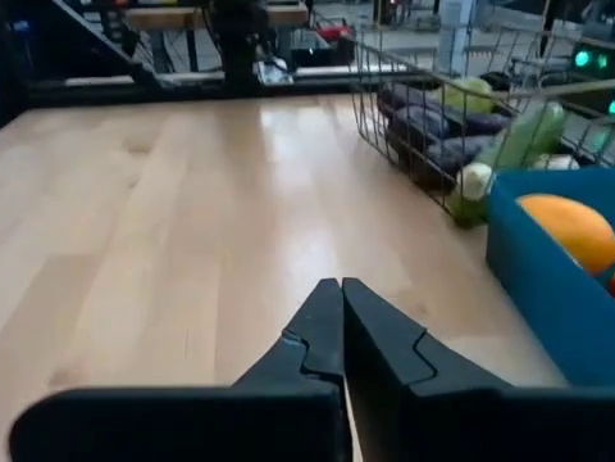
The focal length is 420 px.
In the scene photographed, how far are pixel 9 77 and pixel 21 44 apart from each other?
58mm

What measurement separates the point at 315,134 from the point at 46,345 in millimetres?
388

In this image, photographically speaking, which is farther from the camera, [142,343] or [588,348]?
[142,343]

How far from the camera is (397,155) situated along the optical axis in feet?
1.541

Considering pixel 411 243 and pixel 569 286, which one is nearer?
pixel 569 286

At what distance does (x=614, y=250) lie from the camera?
0.280 metres

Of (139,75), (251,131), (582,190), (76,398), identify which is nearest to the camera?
(76,398)

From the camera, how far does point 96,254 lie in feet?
1.050

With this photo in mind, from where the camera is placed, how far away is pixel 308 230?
1.156 feet

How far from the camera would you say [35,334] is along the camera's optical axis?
25.2 centimetres

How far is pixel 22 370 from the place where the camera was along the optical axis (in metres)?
0.229

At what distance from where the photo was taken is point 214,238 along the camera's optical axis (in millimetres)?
341

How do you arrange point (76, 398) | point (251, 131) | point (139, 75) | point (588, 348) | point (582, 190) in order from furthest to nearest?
point (139, 75) → point (251, 131) → point (582, 190) → point (588, 348) → point (76, 398)

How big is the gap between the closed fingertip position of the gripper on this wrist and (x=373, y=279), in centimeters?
19.6

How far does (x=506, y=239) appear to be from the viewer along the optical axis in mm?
282

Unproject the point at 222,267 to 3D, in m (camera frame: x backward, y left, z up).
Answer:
(-0.309, 0.064, -0.027)

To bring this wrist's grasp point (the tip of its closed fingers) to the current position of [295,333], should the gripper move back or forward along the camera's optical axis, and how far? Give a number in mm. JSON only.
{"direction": "back", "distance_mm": 34}

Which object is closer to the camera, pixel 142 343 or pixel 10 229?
pixel 142 343

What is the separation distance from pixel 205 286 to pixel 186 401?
0.867 feet

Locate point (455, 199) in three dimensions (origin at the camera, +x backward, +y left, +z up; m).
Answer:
(-0.362, -0.127, 0.027)

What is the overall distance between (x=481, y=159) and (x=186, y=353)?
292mm

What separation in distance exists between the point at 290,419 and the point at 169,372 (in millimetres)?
219

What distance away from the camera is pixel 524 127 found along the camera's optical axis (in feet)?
1.268

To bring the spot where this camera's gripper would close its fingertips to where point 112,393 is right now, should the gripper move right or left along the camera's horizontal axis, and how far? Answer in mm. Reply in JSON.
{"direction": "left", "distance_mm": 25}

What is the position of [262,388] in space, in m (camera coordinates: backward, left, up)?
(-0.037, 0.004, -0.014)

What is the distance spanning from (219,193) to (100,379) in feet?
0.708

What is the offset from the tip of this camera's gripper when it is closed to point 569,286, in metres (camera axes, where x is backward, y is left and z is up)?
(-0.111, -0.129, -0.010)
